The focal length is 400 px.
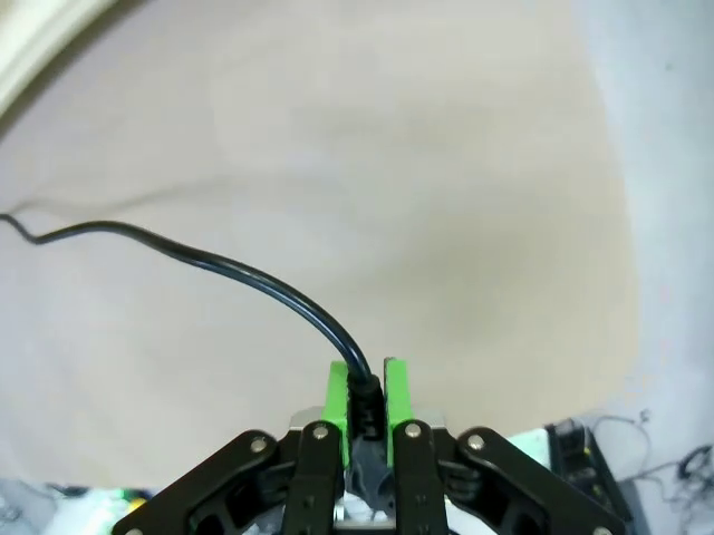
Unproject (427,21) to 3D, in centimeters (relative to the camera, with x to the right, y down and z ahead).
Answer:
(4.3, -15.5, 20.9)

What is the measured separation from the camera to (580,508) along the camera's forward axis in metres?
0.07

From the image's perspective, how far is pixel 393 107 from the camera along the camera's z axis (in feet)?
0.75

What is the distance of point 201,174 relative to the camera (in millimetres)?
257

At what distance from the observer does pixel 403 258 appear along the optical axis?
260 millimetres

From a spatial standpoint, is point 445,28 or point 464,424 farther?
point 464,424

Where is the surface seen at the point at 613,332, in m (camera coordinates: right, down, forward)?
(0.190, 0.042, 0.257)

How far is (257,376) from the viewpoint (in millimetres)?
304

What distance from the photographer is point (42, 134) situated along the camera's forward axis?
258 millimetres

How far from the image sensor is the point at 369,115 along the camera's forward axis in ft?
0.76

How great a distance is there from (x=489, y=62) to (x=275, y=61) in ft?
0.44

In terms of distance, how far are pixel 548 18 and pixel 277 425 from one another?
14.32 inches

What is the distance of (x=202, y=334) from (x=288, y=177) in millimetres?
141

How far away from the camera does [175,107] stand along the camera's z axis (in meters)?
0.24

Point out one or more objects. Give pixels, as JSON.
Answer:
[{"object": "cable", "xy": [224, 266]}]

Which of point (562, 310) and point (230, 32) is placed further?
point (562, 310)

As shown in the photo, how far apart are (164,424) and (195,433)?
0.115 feet
